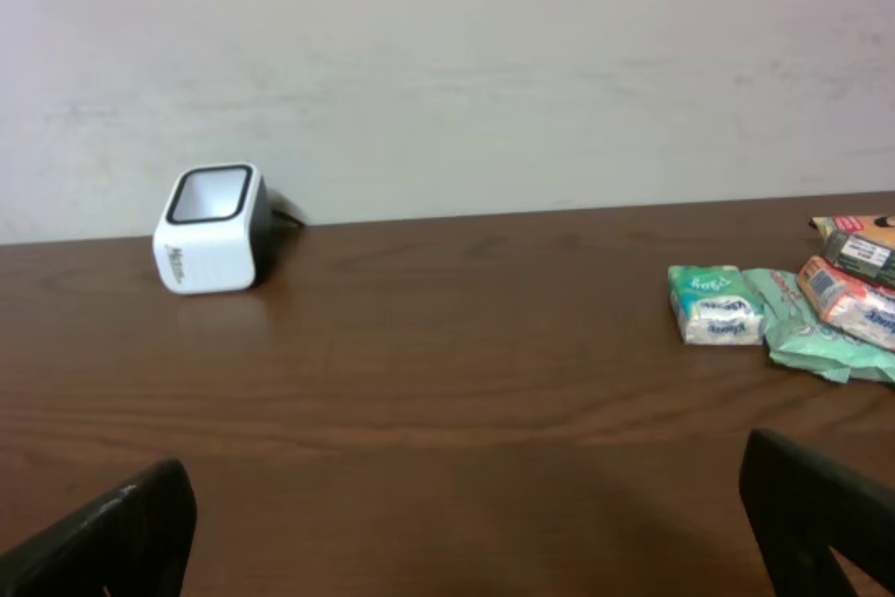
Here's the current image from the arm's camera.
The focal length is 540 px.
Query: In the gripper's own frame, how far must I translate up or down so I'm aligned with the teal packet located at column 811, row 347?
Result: 10.2 centimeters down.
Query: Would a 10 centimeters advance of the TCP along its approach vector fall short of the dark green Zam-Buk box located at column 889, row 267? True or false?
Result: True.
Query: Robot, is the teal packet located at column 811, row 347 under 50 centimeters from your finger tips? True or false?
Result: True.
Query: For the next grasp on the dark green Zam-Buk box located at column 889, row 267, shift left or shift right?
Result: right
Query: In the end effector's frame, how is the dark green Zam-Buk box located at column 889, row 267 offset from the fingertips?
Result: 28.5 centimeters right; 5.7 centimeters down; 25.5 centimeters forward.
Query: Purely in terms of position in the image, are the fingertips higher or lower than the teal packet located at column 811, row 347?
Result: Lower.
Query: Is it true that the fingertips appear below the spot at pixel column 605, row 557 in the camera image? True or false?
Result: False.
